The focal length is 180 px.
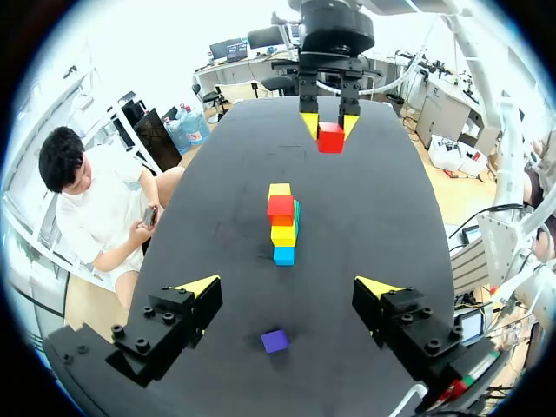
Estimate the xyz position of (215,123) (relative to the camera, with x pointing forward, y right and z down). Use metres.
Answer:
(2.091, -0.932, -1.172)

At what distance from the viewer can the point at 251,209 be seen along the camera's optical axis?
1.223ft

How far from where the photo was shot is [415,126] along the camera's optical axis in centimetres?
176.7

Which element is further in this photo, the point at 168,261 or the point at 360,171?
the point at 360,171

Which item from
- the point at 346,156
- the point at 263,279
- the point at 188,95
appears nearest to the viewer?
the point at 263,279

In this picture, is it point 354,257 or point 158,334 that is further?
point 354,257

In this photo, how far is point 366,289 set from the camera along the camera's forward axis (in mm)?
86

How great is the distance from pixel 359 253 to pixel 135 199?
1059 mm

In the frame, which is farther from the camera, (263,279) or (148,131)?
(148,131)

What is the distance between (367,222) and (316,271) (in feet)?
0.452

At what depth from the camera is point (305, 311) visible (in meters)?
0.258

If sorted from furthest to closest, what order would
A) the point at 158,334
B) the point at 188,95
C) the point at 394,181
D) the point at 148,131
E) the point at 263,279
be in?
the point at 188,95 → the point at 148,131 → the point at 394,181 → the point at 263,279 → the point at 158,334

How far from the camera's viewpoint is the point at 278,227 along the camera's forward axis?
0.792ft

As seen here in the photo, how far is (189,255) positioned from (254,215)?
0.161m

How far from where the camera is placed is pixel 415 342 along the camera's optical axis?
0.038m

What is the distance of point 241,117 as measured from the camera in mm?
605

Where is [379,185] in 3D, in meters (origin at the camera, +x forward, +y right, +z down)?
(0.374, 0.210, -0.061)

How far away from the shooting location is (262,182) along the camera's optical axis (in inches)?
16.17

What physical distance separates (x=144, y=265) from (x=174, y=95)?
2.516 metres

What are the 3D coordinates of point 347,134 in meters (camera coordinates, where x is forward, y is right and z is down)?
(0.204, 0.075, -0.097)

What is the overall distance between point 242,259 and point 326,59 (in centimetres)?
33.1

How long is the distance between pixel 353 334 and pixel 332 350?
4.2 centimetres

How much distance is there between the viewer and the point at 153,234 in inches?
14.29
